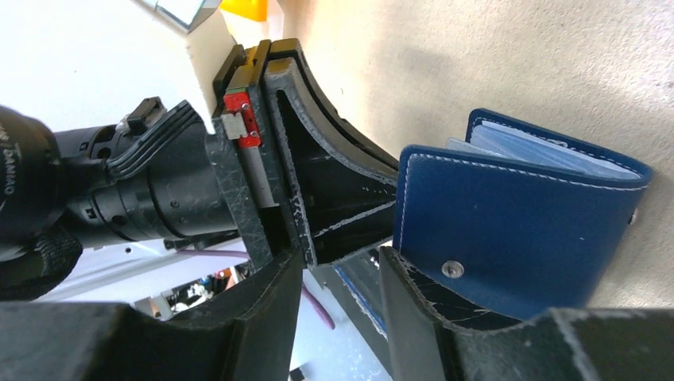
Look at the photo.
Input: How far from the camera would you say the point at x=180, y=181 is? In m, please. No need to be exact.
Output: ~0.14 m.
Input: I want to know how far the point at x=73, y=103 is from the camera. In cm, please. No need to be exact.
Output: ~54 cm.
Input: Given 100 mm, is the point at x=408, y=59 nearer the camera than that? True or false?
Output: False.
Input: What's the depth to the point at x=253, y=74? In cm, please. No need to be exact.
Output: ~12 cm.
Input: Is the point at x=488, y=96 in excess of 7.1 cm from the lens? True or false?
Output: True.
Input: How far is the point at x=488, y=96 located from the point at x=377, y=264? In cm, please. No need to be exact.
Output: ~18 cm.
